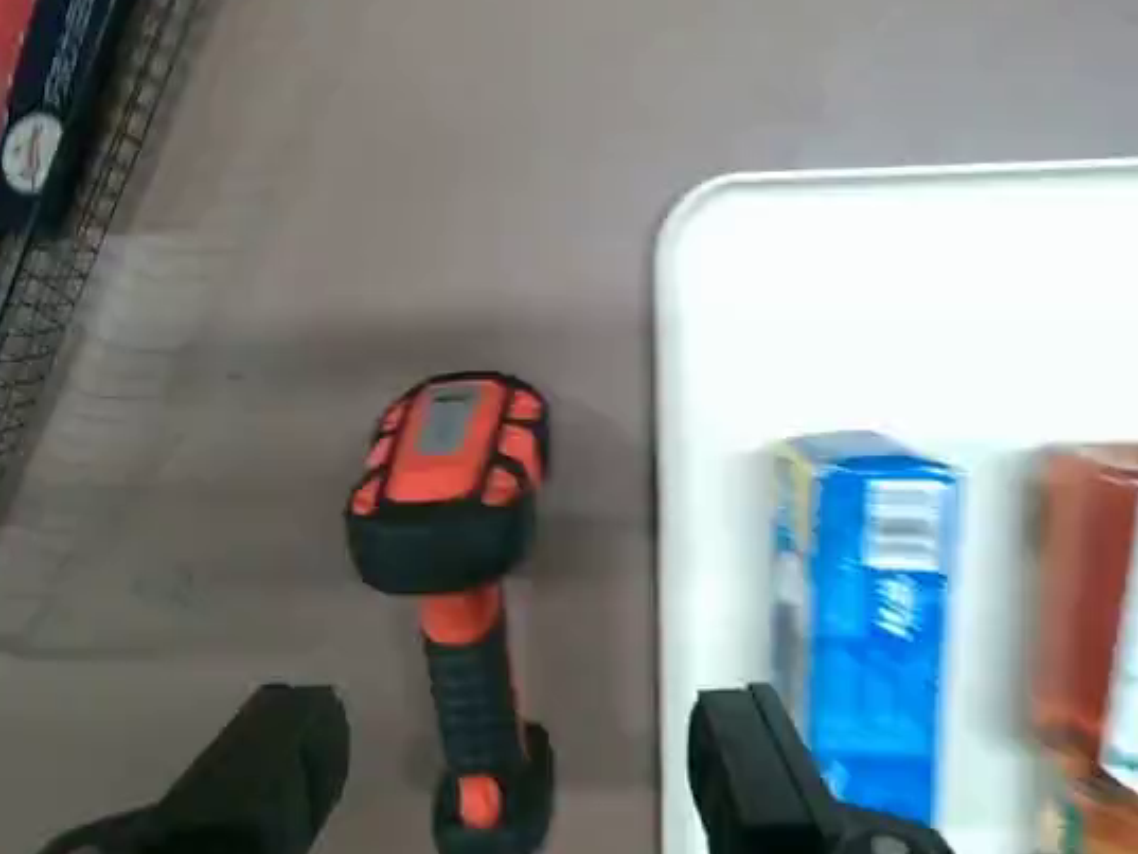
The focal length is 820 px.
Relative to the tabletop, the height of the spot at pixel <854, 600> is 2.3 inches.
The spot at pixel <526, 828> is 2.6 inches above the tabletop.
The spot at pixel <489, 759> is 2.7 inches above the tabletop.
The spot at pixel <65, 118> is 1.3 inches above the tabletop.
